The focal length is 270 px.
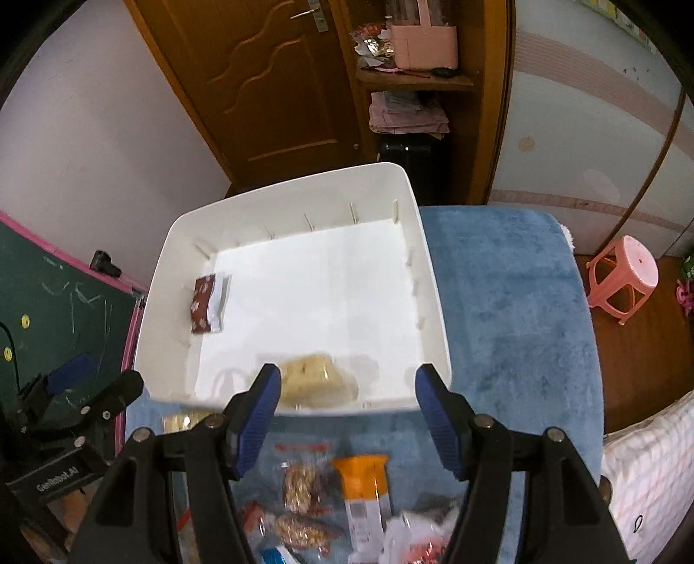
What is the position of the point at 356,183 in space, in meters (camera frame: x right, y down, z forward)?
(0.010, -0.132, 0.283)

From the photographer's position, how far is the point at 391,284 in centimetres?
29.5

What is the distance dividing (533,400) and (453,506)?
132mm

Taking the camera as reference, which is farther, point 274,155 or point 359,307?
point 274,155

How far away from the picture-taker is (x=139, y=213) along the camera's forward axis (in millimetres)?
813

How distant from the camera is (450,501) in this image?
0.187 m

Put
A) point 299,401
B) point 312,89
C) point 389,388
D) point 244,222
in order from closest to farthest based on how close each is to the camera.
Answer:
point 299,401 < point 389,388 < point 244,222 < point 312,89

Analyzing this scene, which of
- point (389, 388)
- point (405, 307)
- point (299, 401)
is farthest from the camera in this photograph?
point (405, 307)

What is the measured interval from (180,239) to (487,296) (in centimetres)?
40.2

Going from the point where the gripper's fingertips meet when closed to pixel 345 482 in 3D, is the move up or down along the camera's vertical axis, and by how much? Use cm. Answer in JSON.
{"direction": "down", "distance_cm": 13.1}

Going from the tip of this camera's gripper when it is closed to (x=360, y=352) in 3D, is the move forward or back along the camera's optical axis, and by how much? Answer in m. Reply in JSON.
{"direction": "forward", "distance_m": 0.140}

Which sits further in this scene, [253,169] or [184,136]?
[253,169]

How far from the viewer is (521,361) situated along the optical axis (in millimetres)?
229

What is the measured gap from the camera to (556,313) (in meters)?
0.238

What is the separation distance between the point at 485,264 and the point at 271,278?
0.874ft

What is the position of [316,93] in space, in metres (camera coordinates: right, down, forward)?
(-0.145, -0.959, 0.964)

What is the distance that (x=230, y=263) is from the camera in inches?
14.12

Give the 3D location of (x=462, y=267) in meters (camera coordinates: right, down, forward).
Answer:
(0.133, -0.036, 0.286)

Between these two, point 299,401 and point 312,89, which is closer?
point 299,401

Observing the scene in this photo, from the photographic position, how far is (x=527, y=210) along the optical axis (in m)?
0.300

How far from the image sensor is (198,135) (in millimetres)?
1078

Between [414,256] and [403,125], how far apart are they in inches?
29.89

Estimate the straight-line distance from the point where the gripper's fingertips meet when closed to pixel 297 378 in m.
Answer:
0.096

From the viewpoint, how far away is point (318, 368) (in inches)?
8.30

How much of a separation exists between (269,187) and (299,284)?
0.405 ft

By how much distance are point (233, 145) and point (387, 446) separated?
61.88 inches

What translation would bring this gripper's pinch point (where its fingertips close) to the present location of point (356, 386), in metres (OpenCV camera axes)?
(0.008, 0.051, 0.126)
